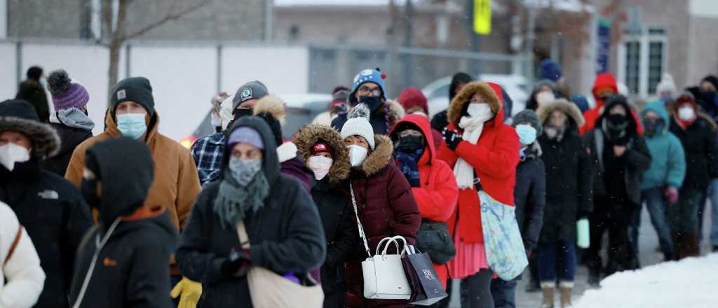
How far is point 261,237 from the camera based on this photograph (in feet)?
36.0

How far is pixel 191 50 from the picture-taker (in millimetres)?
36844

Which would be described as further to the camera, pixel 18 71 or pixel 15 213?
pixel 18 71

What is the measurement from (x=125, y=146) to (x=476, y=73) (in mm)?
37496

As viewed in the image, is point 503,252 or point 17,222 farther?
point 503,252

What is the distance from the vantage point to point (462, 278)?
17859mm

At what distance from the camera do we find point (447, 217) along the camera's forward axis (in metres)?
16.5

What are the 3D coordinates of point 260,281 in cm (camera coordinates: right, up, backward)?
(-44, -57, -1093)

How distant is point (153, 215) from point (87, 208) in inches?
47.2

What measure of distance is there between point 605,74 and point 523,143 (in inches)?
360

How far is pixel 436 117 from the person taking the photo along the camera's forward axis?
2148 cm

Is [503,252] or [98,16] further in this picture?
[98,16]

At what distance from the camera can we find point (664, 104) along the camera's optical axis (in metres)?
30.5

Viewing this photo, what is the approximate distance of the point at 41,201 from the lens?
11.4 meters

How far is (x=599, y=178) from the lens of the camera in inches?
970

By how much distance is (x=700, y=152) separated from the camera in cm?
2852

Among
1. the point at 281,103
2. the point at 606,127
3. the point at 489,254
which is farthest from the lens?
the point at 606,127

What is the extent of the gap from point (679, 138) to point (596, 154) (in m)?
4.80

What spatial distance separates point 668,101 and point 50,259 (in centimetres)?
2053

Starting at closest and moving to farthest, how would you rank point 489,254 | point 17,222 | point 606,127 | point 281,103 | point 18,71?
point 17,222 → point 281,103 → point 489,254 → point 606,127 → point 18,71

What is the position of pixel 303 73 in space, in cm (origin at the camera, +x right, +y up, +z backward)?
(-87, 126, -3797)

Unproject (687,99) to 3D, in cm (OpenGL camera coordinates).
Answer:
(388, 65, -2867)

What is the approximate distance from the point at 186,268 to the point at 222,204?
350 mm
